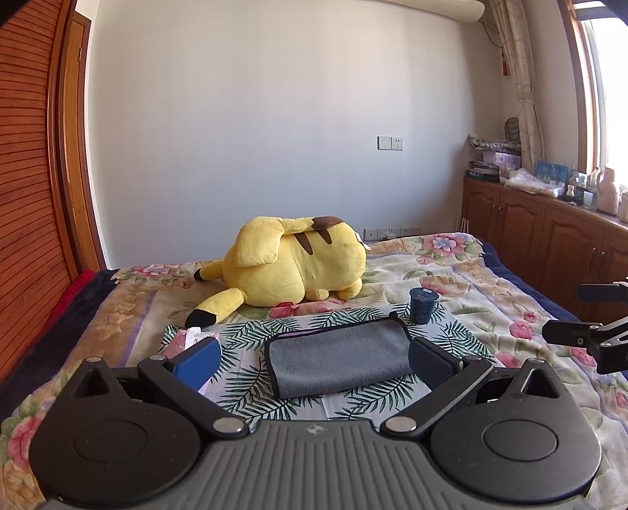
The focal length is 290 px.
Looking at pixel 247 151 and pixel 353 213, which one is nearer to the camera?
pixel 247 151

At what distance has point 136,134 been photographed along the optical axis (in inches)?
53.04

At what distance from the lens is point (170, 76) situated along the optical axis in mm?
1251

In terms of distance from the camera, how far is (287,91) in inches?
56.15

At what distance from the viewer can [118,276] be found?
824mm

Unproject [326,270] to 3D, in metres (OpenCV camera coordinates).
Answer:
(0.025, -0.002, 0.760)

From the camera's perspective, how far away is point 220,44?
1.229 metres

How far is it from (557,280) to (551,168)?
0.687m

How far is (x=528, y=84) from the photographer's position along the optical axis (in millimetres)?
1182

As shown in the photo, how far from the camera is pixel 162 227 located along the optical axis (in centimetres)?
161.2

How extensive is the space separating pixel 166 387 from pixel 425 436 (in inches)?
2.83

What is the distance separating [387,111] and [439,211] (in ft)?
2.534

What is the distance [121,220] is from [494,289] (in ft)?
6.496

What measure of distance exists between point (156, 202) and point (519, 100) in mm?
2378

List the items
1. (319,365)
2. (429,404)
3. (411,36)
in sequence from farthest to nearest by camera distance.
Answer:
(411,36), (319,365), (429,404)

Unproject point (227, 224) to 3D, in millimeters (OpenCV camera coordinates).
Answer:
(-535, -280, 1689)

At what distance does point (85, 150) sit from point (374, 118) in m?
1.802

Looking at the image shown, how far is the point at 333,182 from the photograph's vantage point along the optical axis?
1.694 meters

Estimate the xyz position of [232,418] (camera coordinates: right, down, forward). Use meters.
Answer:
(-0.020, 0.035, 0.062)

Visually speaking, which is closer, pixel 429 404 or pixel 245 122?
pixel 429 404

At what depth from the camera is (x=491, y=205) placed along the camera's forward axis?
1563 mm

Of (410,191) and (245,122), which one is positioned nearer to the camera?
(245,122)

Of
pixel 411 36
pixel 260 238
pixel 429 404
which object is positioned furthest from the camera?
pixel 411 36
